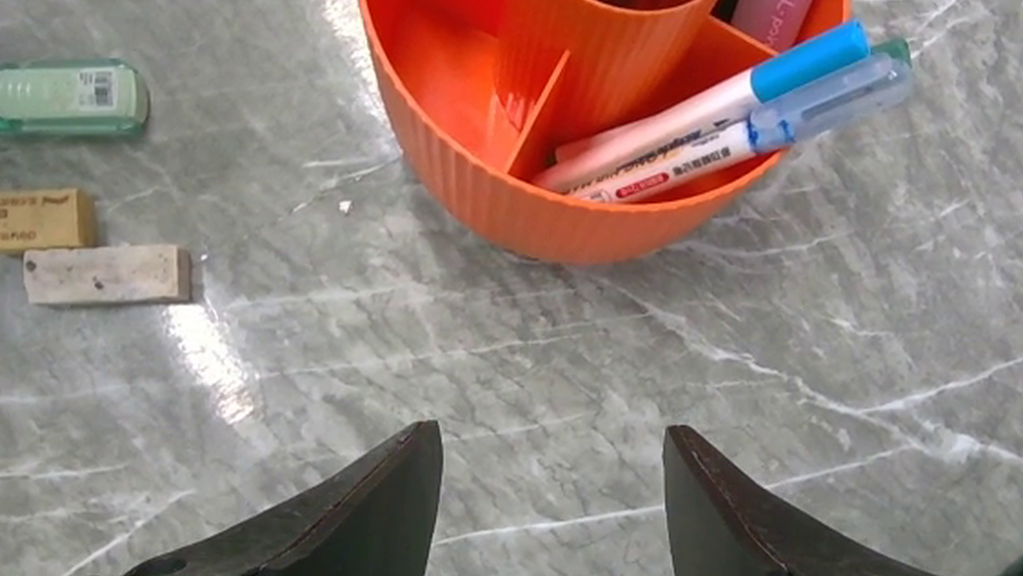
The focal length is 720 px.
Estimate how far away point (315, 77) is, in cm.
29.0
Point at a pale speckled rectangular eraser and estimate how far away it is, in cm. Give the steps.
Location: (146, 273)
Endpoints: (106, 248), (108, 304)
Span in the image = sqrt((108 - 106)^2 + (304 - 248)^2) = 56 px
True span ≈ 2.1 cm
Depth = focal length * true span / span in the image = 720 * 2.1 / 56 = 27.0 cm
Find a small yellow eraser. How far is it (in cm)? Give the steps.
Location: (37, 218)
Endpoints: (37, 192), (40, 250)
Span in the image = sqrt((40 - 37)^2 + (250 - 192)^2) = 58 px
True span ≈ 2.2 cm
Depth = focal length * true span / span in the image = 720 * 2.2 / 58 = 27.3 cm
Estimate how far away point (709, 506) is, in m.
0.099
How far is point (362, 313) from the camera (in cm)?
28.6
